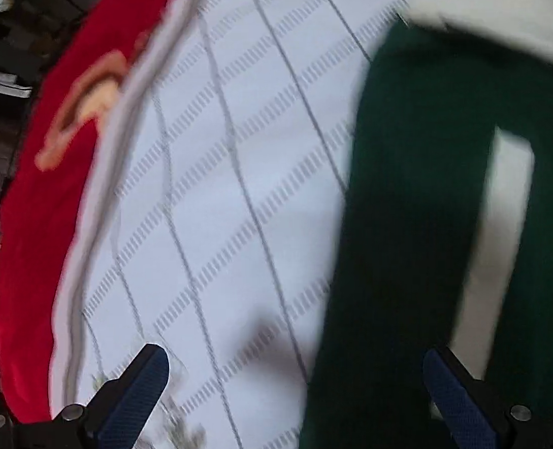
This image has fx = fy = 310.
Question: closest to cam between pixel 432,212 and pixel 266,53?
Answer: pixel 432,212

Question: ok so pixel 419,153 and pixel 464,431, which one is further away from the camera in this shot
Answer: pixel 419,153

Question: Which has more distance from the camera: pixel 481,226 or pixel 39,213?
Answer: pixel 39,213

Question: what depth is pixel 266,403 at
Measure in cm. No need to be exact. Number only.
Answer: 17

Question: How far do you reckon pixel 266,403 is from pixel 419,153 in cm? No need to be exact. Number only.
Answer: 18

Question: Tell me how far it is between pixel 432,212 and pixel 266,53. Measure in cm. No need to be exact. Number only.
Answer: 19

